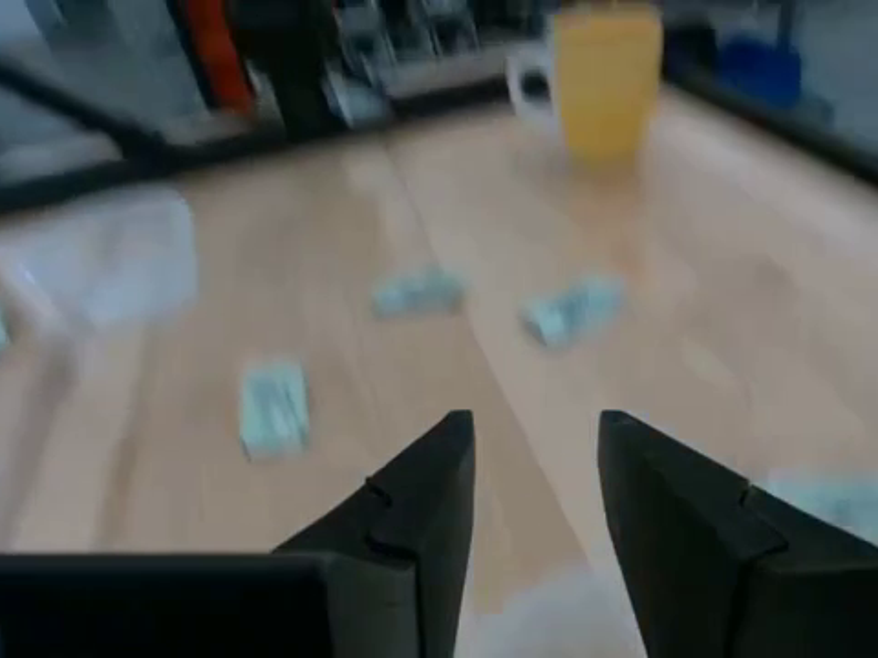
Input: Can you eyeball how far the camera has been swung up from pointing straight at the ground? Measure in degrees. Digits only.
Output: 52
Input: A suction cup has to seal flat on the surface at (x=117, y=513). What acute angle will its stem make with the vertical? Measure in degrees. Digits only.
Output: 0
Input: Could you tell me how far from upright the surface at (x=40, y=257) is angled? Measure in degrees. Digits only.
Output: 90
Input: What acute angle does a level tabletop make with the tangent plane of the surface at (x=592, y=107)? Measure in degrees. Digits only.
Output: 82
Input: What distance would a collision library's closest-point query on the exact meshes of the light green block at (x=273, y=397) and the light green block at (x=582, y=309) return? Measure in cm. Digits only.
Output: 12.2
